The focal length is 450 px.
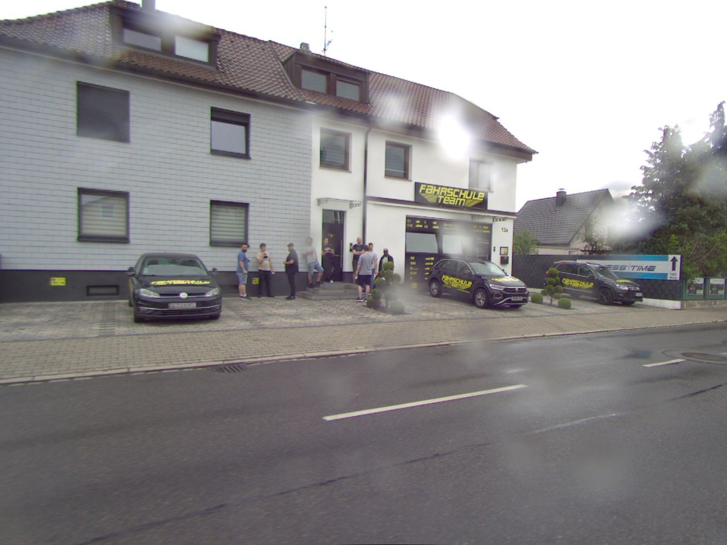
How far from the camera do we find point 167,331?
8853mm

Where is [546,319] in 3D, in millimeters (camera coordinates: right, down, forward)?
(5336, 1299, 12699)

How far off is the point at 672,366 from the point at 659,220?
15800 mm

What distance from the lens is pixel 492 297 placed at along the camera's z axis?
1429 cm

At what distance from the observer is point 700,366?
22.7 ft

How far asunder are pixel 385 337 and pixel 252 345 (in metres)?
2.64

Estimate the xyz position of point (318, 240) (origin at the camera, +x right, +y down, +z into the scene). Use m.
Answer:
(-1.63, -1.12, 16.53)

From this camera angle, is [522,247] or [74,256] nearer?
[74,256]

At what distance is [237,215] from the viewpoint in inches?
609

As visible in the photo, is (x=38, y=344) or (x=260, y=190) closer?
(x=38, y=344)

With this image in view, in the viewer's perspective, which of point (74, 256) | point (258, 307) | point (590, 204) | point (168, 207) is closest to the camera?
point (258, 307)

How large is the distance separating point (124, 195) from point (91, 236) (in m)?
1.49

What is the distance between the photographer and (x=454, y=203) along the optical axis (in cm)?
1932

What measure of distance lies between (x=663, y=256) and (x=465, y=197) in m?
8.78

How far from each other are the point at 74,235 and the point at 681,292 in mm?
22312

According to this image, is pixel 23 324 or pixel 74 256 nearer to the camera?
pixel 23 324

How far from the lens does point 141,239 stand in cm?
1385

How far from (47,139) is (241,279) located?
625 centimetres

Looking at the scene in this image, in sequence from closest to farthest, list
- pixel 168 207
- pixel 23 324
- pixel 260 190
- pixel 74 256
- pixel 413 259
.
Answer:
pixel 23 324 → pixel 74 256 → pixel 168 207 → pixel 260 190 → pixel 413 259

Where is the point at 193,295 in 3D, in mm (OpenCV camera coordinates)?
(-3611, 476, 9808)

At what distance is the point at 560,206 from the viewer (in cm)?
4013

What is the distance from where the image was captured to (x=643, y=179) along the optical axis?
67.7 feet

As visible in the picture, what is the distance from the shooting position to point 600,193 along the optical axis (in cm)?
3774
